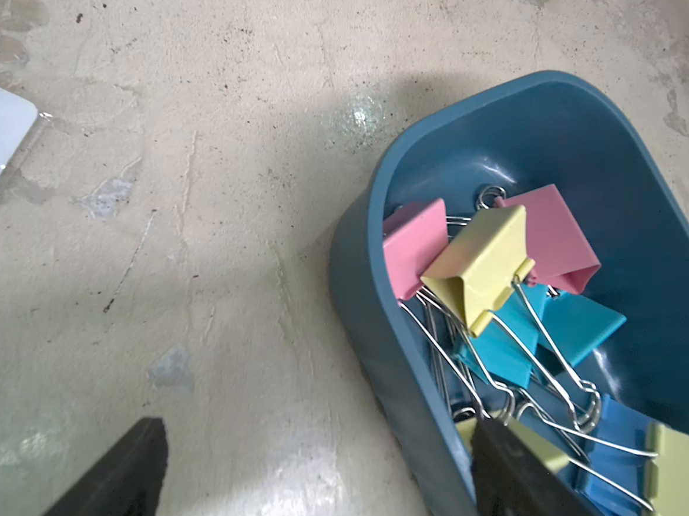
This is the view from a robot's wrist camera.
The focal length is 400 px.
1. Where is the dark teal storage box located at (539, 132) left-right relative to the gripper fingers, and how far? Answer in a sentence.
Centering the tool tip on the dark teal storage box calls for a sideways translation of 11.0 cm right.
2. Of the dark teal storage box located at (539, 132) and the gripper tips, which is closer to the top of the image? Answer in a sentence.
The dark teal storage box located at (539, 132) is closer to the top edge than the gripper tips.
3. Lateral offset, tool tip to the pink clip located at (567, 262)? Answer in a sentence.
Taken left-right from the claw, the pink clip located at (567, 262) is located 11.8 cm right.
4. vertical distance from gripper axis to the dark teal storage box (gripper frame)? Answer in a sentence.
From the hand camera's perspective, the dark teal storage box is offset from the gripper centerline by 3.1 cm up.
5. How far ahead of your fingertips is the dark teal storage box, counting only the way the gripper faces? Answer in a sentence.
Measured along the approach axis, the fingertips are short of the dark teal storage box by 14.0 cm.
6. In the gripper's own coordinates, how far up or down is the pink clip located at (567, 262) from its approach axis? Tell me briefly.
Move 2.0 cm down.
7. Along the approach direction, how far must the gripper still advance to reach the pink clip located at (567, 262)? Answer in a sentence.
The gripper's remaining advance to be level with the pink clip located at (567, 262) is 10.4 cm.
